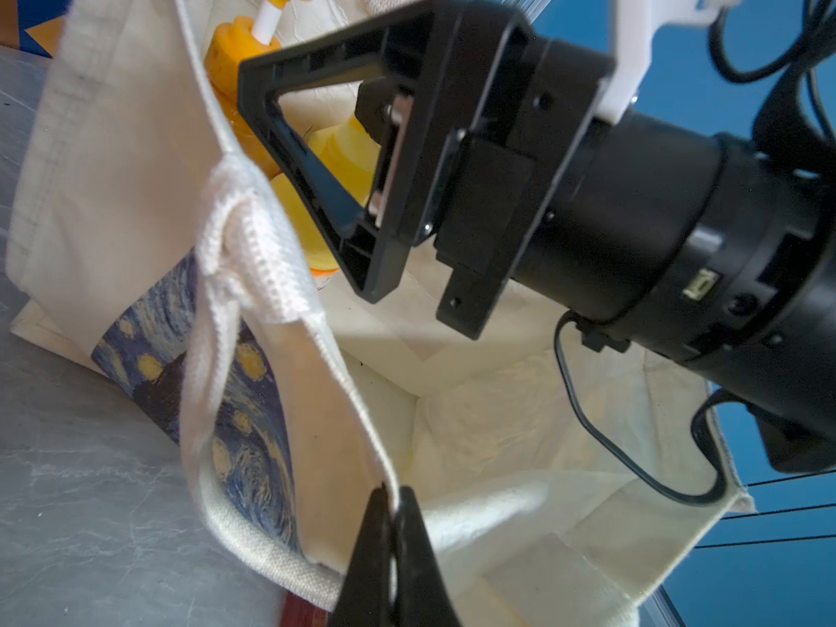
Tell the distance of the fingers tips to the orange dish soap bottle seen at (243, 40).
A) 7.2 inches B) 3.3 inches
A)

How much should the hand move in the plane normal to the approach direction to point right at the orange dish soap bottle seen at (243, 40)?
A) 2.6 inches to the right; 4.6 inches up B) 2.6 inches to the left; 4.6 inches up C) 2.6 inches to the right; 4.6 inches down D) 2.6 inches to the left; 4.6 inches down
B)

